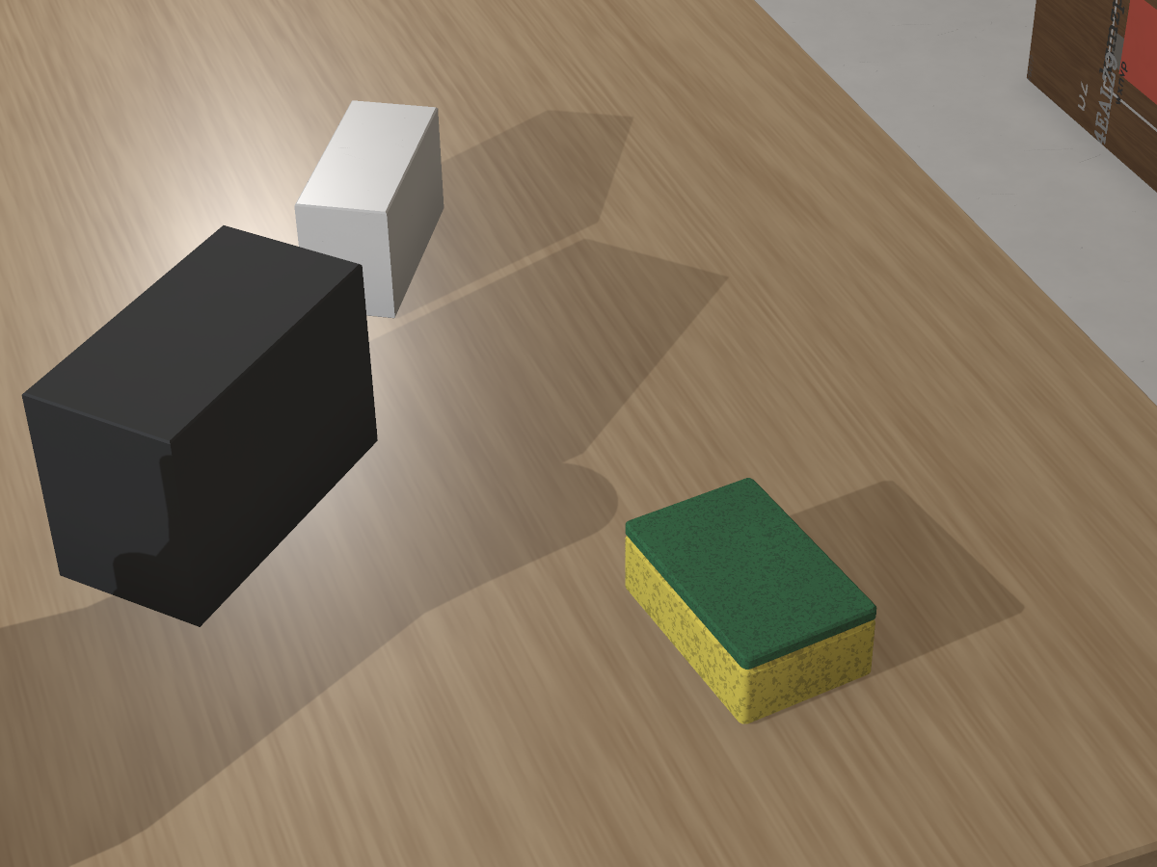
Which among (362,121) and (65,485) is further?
(362,121)

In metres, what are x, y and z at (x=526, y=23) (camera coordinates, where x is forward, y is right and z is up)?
(1.232, -0.029, 0.230)

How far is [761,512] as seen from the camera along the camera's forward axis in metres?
0.84

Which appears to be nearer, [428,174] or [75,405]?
[75,405]

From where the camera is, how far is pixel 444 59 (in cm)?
120.0

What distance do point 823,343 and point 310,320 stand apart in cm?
25.1

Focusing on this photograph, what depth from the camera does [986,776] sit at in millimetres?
775

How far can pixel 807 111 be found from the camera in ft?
3.77

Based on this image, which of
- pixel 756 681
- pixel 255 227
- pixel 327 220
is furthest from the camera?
pixel 255 227

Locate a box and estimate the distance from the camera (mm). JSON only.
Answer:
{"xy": [204, 422], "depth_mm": 803}

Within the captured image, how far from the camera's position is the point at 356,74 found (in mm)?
1188

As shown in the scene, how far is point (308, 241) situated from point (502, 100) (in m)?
0.21

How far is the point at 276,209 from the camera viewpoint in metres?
1.08

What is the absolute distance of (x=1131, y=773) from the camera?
0.78 m

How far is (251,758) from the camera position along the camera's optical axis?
0.79m

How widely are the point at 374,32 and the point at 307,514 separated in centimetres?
42.0

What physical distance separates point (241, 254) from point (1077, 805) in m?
0.39

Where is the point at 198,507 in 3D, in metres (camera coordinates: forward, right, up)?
(0.815, -0.141, -0.027)
